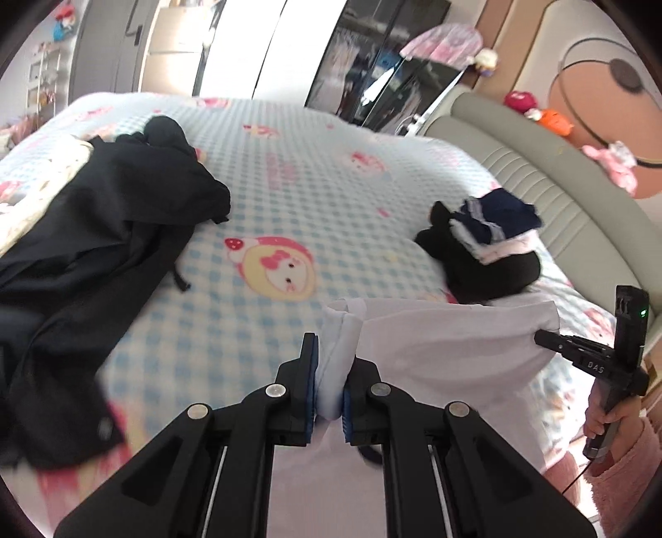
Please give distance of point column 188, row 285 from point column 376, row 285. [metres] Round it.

0.25 meters

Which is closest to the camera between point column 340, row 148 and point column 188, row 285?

point column 188, row 285

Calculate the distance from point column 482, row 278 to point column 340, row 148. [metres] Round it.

0.60 meters

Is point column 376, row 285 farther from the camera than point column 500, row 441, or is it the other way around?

point column 376, row 285

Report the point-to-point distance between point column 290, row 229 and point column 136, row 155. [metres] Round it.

0.27 meters

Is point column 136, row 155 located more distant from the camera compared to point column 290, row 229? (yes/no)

no

